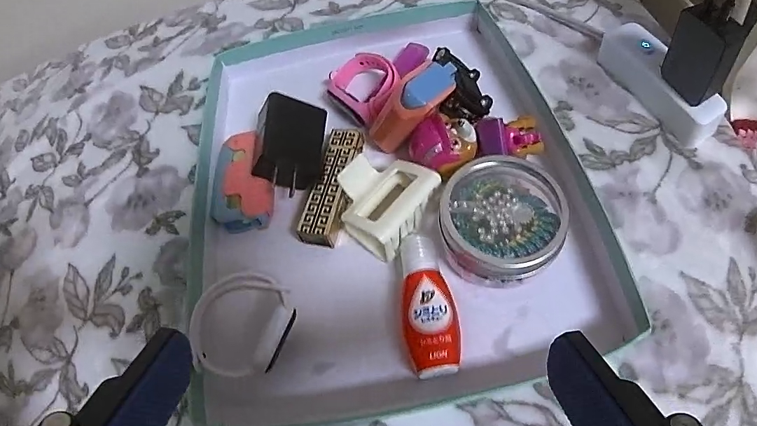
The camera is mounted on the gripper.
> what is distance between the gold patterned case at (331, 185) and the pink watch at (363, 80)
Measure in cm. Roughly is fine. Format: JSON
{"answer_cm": 11}
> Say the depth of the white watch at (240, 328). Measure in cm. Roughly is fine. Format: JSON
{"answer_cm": 20}
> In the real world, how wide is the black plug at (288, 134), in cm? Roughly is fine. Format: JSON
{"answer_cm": 4}
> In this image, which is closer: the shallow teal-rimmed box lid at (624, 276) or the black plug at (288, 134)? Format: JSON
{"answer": "shallow teal-rimmed box lid"}
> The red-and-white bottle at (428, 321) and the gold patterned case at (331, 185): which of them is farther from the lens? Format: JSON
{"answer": "gold patterned case"}
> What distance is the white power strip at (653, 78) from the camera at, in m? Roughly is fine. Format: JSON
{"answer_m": 0.26}
